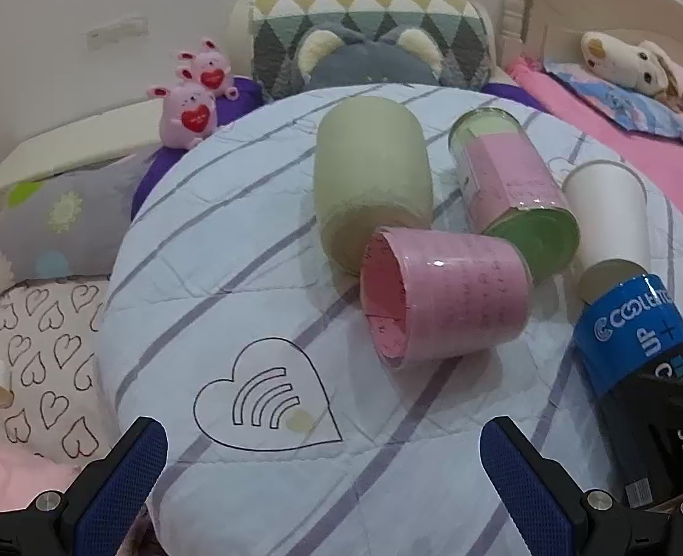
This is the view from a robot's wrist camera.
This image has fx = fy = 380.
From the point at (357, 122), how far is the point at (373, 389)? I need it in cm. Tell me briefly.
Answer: Taking depth into account, the point at (357, 122) and the point at (373, 389) are 15.4 cm apart.
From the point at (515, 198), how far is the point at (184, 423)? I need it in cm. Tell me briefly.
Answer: Taking depth into account, the point at (515, 198) and the point at (184, 423) are 20.5 cm apart.
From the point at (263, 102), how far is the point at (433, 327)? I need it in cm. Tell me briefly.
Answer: Taking depth into account, the point at (263, 102) and the point at (433, 327) are 92.3 cm apart.
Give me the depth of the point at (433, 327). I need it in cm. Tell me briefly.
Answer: The camera sees the point at (433, 327) at a depth of 15.0 cm.
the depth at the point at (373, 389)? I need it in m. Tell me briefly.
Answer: Seen from the camera, the point at (373, 389) lies at a depth of 0.174 m.
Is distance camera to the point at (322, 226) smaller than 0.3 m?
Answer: Yes.
